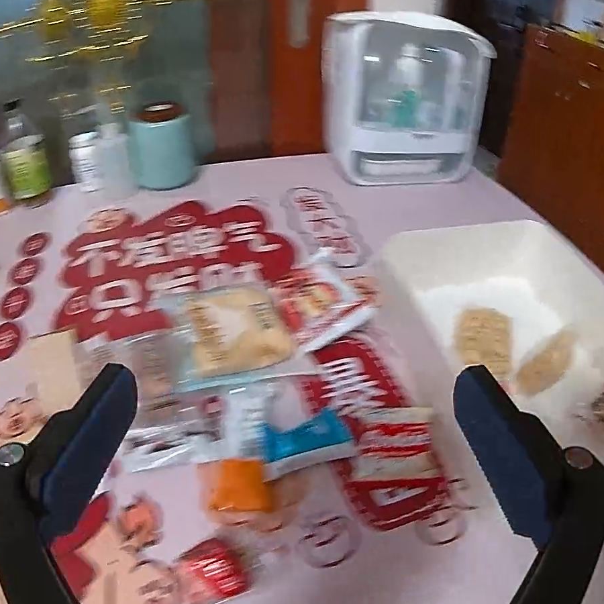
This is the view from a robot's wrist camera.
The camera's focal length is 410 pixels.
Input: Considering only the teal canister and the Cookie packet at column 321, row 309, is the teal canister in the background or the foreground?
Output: the background
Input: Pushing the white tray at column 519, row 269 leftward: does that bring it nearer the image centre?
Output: yes
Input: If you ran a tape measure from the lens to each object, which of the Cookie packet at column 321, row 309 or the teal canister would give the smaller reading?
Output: the Cookie packet
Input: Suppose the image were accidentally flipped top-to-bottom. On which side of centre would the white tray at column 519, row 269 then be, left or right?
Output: right
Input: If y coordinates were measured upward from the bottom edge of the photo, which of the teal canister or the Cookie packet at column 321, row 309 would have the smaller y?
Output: the Cookie packet
